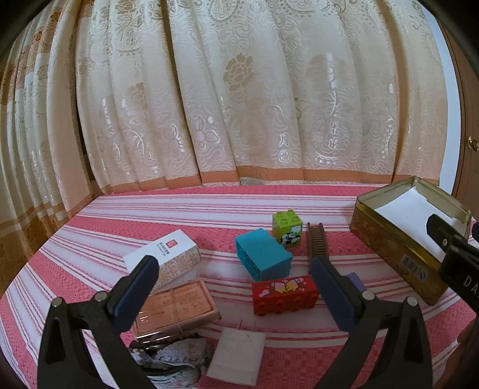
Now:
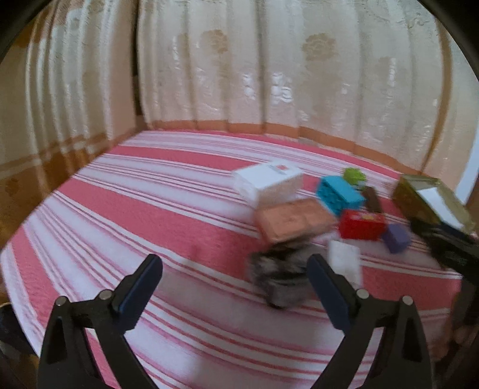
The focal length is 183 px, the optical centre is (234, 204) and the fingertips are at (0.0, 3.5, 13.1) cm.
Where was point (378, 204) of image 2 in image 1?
[324, 248]
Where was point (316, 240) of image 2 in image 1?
[209, 327]
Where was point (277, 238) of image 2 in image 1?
[138, 336]
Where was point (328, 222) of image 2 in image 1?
[205, 312]
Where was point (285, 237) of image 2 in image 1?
[147, 334]
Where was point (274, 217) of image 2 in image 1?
[144, 310]
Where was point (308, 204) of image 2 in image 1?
[189, 290]
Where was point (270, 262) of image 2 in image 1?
[138, 356]
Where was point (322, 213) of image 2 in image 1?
[201, 301]
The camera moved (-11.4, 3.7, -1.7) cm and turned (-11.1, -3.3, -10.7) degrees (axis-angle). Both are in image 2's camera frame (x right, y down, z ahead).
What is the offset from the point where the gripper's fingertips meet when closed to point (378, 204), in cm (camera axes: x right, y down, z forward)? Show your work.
Same point in image 1: (324, 248)
Lens distortion: too large to triangulate
Depth by eye ≈ 21.5 cm
Right of the camera ≈ 21.9 cm
Down from the camera ≈ 0.0 cm
Offset = (right, down, depth) - fingertips = (21.9, 0.0, 21.5) - (0.0, 3.5, 13.1) = (21.9, -3.5, 8.4) cm
Between the fingers? no
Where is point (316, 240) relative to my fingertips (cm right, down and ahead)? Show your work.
Same point in image 1: (209, 327)
Lens distortion: too large to triangulate
Depth by eye ≈ 18.4 cm
Right of the camera ≈ 9.0 cm
Down from the camera ≈ 4.0 cm
Offset = (right, down, depth) - fingertips = (9.0, 4.0, 18.4) - (0.0, 3.5, 13.1) = (9.0, 0.5, 5.3) cm
Between the fingers? no
